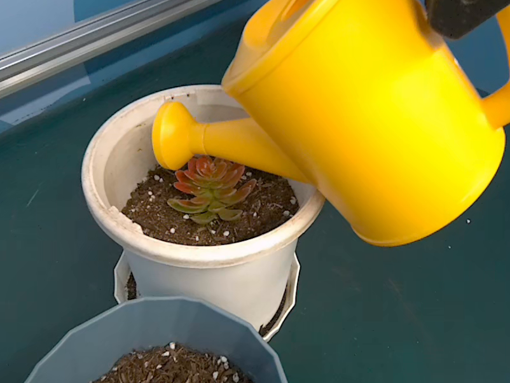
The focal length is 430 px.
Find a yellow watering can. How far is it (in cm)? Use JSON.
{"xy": [372, 121], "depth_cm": 18.6}
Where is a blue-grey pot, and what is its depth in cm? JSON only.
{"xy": [144, 323], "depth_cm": 25.0}
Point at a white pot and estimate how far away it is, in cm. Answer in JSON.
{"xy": [237, 275], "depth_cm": 26.5}
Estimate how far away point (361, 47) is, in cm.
17.4
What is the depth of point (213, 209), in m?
0.313
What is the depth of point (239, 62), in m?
0.206
